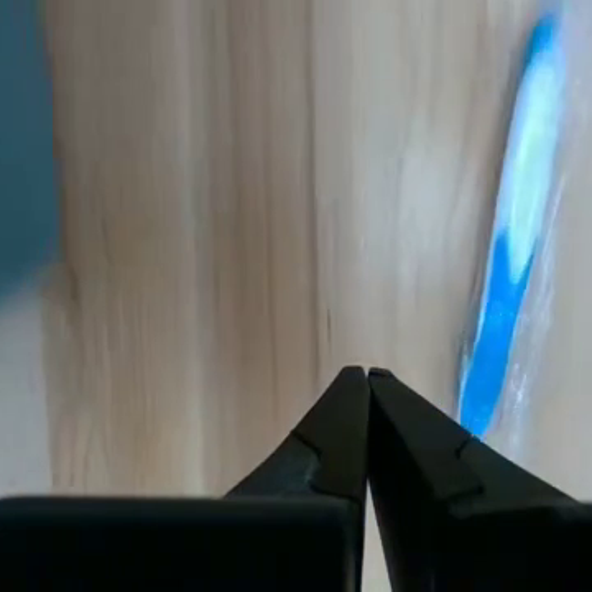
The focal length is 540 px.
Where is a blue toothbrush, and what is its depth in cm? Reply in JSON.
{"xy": [525, 186], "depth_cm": 14.6}
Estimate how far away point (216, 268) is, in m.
0.146
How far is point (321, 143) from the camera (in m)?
0.143
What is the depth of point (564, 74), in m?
0.143
